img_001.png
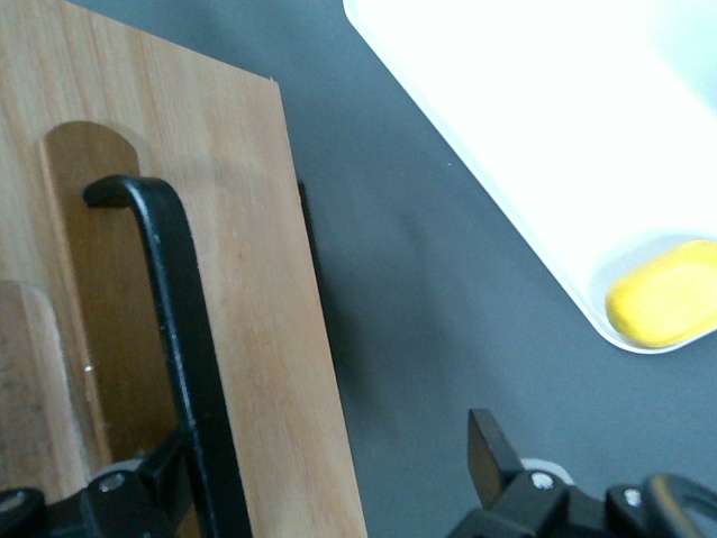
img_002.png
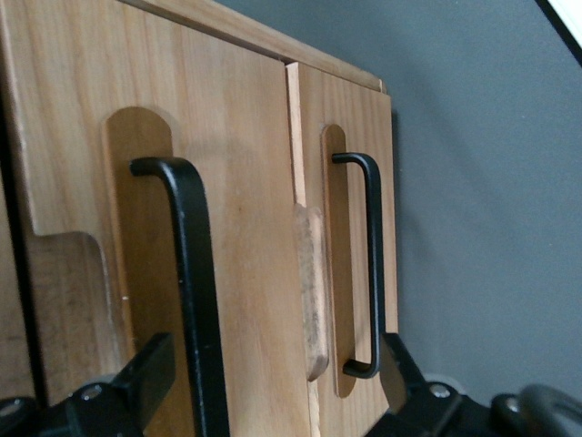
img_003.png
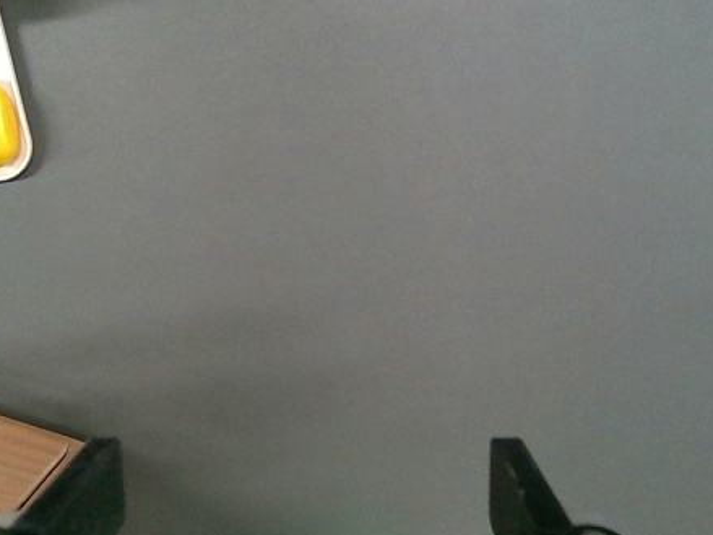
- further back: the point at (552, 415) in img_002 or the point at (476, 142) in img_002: The point at (476, 142) in img_002
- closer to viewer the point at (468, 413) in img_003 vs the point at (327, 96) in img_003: The point at (327, 96) in img_003
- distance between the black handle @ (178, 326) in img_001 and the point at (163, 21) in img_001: 53 centimetres
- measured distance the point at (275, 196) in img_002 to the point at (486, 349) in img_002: 27 centimetres
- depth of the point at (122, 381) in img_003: 64 centimetres
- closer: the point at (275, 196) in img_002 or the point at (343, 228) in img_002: The point at (275, 196) in img_002
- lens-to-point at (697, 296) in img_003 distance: 64 centimetres
